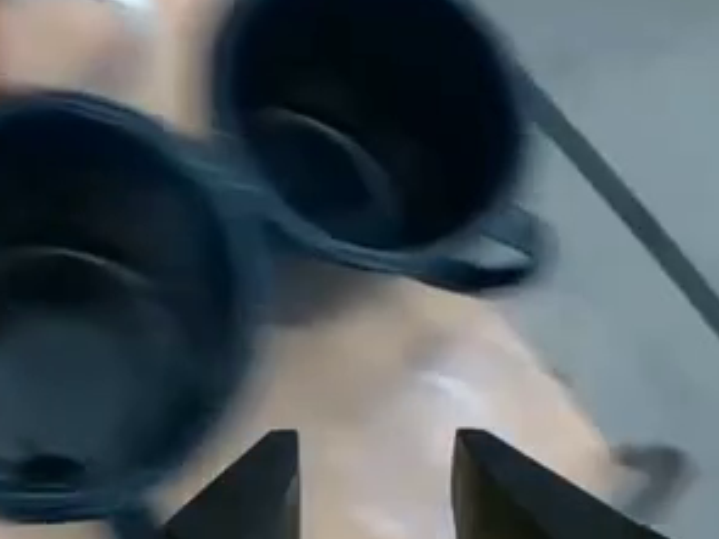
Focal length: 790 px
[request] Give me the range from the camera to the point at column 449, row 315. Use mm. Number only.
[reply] 313
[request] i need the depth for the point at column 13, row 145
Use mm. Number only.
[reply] 197
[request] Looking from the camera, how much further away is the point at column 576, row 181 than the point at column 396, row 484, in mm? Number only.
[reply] 1400
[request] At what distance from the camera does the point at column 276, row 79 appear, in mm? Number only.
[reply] 294
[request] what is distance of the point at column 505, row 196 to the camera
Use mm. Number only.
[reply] 234
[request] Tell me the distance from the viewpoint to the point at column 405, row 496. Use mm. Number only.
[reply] 285
